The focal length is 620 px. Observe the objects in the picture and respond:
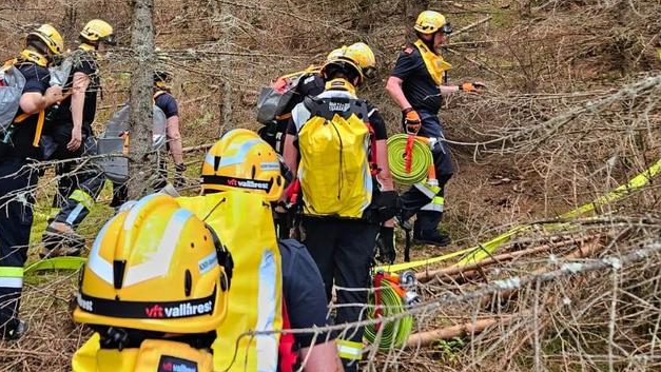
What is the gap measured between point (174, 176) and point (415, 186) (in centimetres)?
359

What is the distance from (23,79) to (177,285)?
4020 millimetres

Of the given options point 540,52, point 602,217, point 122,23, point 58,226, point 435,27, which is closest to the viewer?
point 602,217

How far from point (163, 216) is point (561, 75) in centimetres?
915

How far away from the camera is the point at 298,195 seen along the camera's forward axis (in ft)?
16.9

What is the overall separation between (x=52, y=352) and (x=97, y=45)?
9.90 feet

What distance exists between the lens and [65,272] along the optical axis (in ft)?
20.8

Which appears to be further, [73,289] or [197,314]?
[73,289]

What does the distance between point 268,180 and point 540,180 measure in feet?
22.1

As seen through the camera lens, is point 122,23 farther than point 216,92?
Yes

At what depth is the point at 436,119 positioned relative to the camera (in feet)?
26.4

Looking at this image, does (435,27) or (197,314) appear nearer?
(197,314)

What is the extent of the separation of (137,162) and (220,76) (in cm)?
162

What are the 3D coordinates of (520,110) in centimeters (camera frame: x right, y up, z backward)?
(121, 50, -419)

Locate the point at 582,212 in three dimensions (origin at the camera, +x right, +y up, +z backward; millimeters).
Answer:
(1943, -186, -5231)

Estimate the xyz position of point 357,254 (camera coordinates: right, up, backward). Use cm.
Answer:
(19, -52, -487)

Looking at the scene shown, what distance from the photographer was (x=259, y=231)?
287 centimetres

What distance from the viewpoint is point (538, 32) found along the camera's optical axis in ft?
32.7

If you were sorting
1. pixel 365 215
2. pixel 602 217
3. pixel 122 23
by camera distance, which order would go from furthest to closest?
pixel 122 23, pixel 365 215, pixel 602 217

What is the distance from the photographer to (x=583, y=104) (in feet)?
8.87

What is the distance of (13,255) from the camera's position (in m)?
4.97

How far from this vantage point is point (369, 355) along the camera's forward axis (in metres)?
1.86

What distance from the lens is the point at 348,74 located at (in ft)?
16.9
